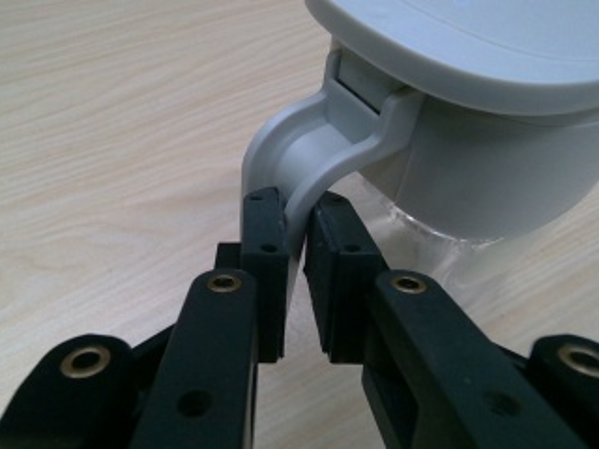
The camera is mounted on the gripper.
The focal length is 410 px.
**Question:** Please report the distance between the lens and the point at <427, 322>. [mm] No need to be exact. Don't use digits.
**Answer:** sixty-eight millimetres

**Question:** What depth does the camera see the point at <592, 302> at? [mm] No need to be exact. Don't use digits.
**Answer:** one hundred seventy-seven millimetres

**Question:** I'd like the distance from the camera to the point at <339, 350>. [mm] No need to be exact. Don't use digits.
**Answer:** eighty-eight millimetres

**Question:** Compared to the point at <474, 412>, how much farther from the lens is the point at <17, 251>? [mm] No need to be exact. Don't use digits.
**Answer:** one hundred twenty-six millimetres

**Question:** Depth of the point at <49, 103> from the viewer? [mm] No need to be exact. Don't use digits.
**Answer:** two hundred forty-one millimetres

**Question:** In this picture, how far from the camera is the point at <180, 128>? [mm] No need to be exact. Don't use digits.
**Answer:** two hundred thirty-two millimetres

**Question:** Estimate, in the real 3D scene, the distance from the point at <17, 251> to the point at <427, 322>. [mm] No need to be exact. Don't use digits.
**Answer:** one hundred eighty-six millimetres

